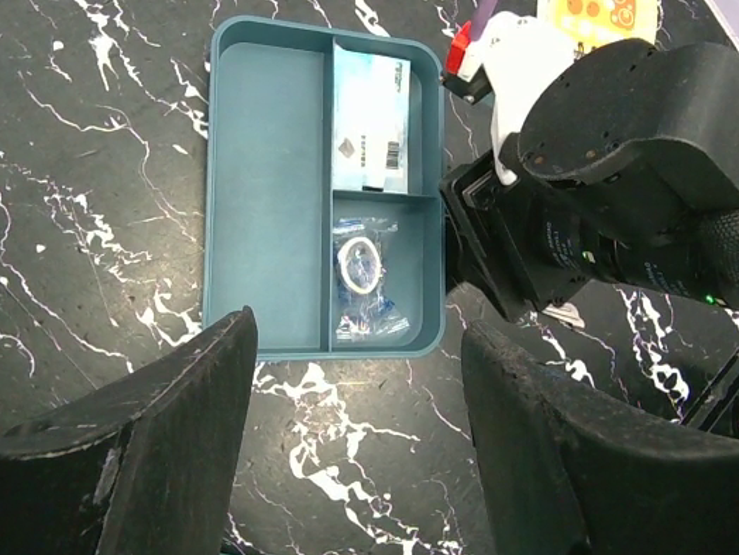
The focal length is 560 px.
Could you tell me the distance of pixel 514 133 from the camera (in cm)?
25.8

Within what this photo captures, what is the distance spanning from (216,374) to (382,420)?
0.933 feet

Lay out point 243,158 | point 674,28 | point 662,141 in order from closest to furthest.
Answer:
point 662,141 < point 243,158 < point 674,28

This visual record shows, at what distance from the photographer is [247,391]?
0.145m

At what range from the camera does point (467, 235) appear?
317 millimetres

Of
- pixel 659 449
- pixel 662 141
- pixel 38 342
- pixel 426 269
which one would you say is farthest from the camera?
pixel 426 269

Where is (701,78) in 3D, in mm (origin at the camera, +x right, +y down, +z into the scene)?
(98, -58, 160)

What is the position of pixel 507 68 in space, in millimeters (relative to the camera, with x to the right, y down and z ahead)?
(65, -98, 256)

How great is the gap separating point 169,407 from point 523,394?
2.25 inches

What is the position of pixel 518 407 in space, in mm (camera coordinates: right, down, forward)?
(25, 22, 95)

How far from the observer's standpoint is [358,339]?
366 millimetres

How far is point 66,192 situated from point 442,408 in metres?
0.284

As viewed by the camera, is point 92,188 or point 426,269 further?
point 426,269

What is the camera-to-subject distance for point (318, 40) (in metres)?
0.365

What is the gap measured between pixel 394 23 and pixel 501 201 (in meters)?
0.195

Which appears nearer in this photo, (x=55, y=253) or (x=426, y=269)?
(x=55, y=253)

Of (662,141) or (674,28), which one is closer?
(662,141)

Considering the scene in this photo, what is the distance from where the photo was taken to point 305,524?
0.364m

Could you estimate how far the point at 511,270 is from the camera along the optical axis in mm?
322

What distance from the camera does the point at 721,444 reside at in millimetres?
65

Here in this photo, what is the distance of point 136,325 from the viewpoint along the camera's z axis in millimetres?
338

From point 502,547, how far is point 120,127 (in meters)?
0.329

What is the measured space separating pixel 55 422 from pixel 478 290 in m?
0.356
